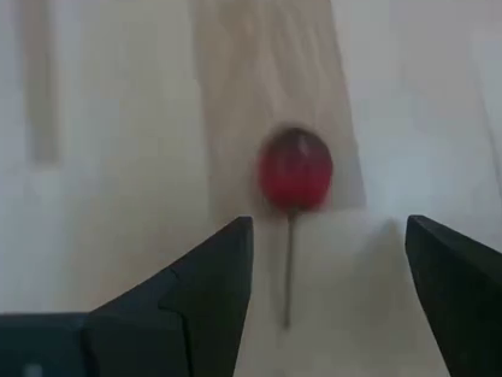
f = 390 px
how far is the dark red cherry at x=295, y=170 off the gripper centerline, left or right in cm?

left: 1

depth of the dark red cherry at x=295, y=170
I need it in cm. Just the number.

11

